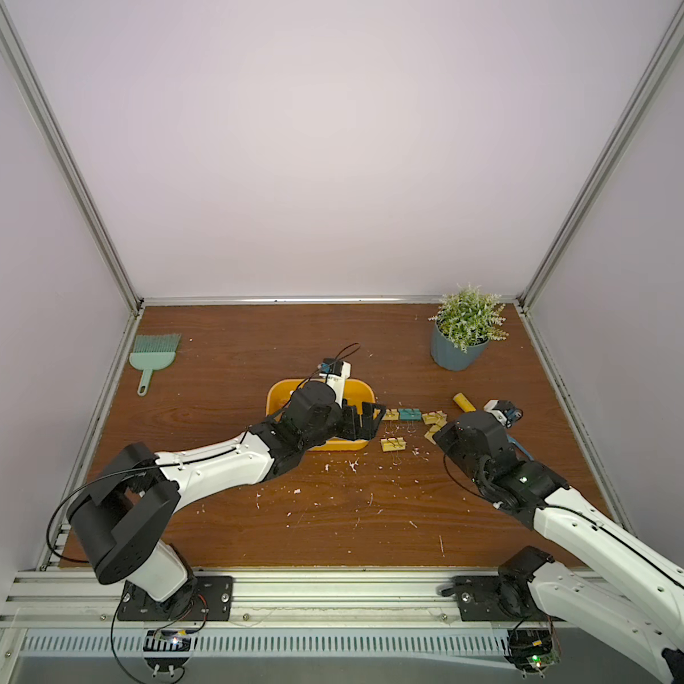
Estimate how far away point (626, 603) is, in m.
0.529
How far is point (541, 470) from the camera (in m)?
0.585
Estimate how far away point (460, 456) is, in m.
0.699
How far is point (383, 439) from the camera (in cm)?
94.6
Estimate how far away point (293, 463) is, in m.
0.658
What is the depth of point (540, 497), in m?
0.550
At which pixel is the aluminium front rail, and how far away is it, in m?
(340, 597), 0.762 m
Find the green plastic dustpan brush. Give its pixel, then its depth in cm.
(151, 353), 112.2 cm
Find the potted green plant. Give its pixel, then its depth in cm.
(468, 317), 96.1 cm
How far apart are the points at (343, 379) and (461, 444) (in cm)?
22.9
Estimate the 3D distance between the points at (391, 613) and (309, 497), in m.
0.250
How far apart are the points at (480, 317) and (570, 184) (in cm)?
42.3
